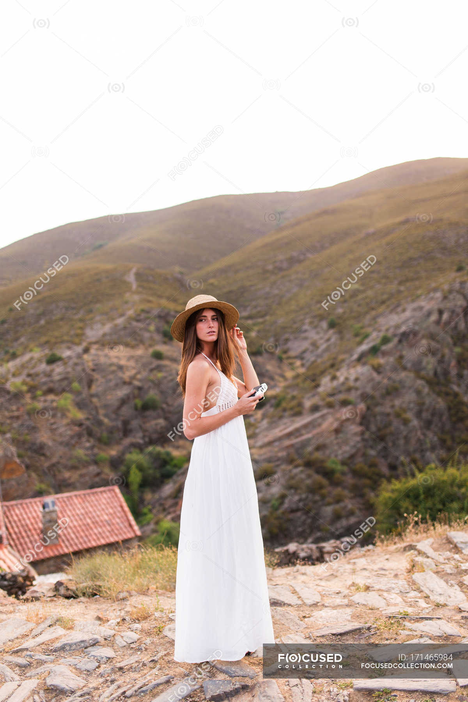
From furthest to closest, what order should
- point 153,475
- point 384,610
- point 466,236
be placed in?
point 466,236 > point 153,475 > point 384,610

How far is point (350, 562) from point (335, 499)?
57.7ft

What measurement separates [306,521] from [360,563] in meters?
17.2

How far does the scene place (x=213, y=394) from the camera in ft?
11.7

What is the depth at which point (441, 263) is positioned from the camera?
125ft

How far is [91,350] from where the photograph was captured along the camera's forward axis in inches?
1544

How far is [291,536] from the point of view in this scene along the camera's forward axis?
2258 centimetres

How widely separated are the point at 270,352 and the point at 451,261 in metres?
16.8

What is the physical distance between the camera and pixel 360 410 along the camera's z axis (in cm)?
2758

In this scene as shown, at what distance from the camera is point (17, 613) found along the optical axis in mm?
5199

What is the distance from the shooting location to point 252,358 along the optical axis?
134 ft

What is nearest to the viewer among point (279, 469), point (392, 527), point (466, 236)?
point (392, 527)

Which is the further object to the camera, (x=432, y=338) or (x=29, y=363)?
(x=29, y=363)

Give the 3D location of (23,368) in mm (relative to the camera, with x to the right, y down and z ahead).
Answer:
(-16835, 1417, 36812)

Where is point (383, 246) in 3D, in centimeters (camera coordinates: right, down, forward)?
(1514, -1057, 4653)

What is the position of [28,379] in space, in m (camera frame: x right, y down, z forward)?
(-15.83, 2.21, 35.47)

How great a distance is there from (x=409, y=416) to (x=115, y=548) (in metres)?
18.0

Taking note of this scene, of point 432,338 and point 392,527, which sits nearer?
point 392,527

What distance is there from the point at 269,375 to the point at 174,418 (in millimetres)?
8784

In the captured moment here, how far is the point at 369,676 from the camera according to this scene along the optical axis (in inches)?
127

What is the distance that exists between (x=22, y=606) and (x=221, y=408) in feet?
13.4

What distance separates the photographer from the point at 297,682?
3.25 meters

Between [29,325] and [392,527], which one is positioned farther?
[29,325]
